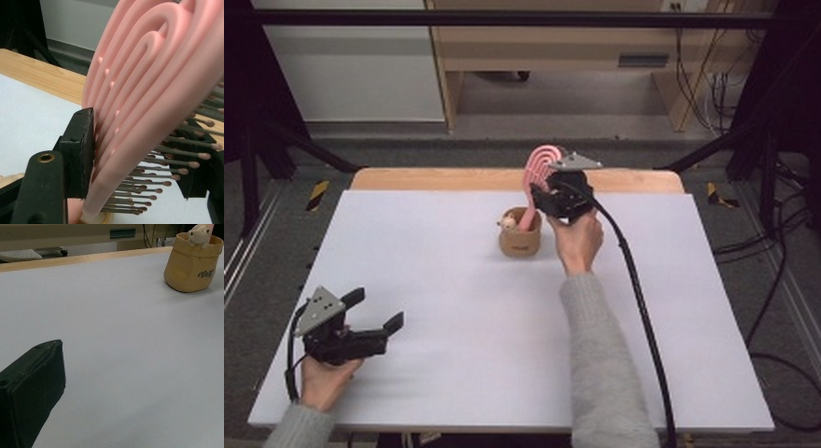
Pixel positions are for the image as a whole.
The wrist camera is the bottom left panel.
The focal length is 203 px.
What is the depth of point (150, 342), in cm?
23.3
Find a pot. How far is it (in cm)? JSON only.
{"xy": [193, 263], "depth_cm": 30.2}
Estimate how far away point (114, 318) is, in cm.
26.2
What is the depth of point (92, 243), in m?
1.438
